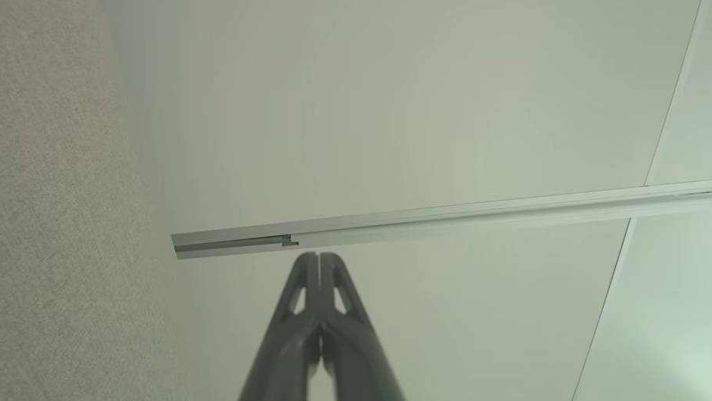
**What depth would a depth sensor at the camera report for the point at x=56, y=348?
(1) 97 millimeters
(2) 192 millimeters**
2

**I'd like to know which is nearer the camera: the point at x=526, y=360 or the point at x=242, y=149.
(1) the point at x=242, y=149
(2) the point at x=526, y=360**
1

**What's the z-distance of the point at x=638, y=97 from the camera?
(1) 1461 millimeters
(2) 786 millimeters**
2

**camera to the point at x=553, y=340 distance pls
(1) 518 millimeters
(2) 1012 millimeters**
2

**Checking: how far is the point at x=244, y=193 from my camera right now?
(1) 460 millimeters
(2) 732 millimeters
(3) 289 millimeters
(4) 1166 millimeters**
2

**Let me know the depth of the point at x=636, y=160.
(1) 838 millimeters
(2) 439 millimeters**
1

